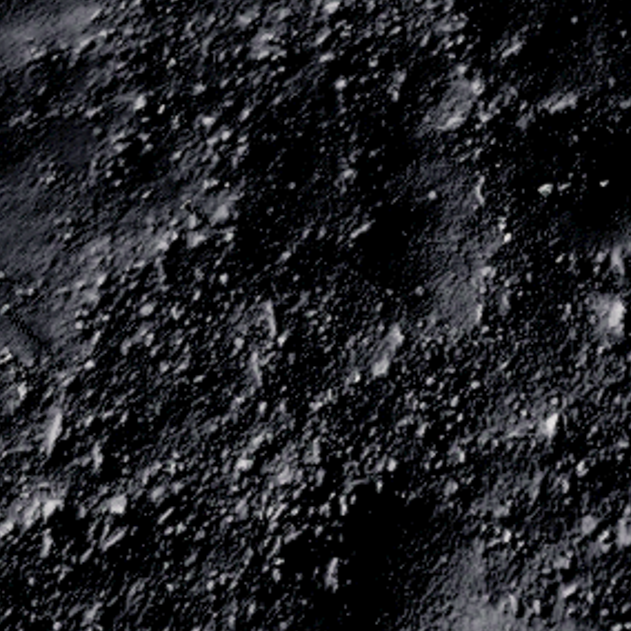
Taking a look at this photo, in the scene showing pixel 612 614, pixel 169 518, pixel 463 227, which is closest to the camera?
pixel 612 614

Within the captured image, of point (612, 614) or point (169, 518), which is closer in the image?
point (612, 614)

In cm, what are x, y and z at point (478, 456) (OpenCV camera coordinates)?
(67, 55, 317)

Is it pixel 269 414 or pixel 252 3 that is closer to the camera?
pixel 269 414

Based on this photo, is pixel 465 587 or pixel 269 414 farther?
pixel 269 414

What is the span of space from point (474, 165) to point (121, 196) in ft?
6.03

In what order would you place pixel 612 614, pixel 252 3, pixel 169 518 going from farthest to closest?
pixel 252 3
pixel 169 518
pixel 612 614

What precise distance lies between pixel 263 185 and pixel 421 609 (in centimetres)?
199

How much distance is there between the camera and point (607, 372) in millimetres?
3210

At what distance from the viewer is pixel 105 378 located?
3.42 metres

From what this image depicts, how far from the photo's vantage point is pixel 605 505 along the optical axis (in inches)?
121

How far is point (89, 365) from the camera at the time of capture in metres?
3.44

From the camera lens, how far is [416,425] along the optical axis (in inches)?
127

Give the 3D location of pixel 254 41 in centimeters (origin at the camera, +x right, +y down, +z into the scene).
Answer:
(-36, -159, 386)

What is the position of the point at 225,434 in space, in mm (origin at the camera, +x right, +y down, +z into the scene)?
(-407, 493, 3295)

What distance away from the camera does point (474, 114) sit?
360 centimetres

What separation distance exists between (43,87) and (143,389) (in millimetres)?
1910

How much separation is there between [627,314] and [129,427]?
2281mm

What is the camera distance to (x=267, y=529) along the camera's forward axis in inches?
125

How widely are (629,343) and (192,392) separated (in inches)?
76.7

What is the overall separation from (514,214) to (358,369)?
3.48 feet

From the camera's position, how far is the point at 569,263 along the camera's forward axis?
334 cm

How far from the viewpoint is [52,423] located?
133 inches
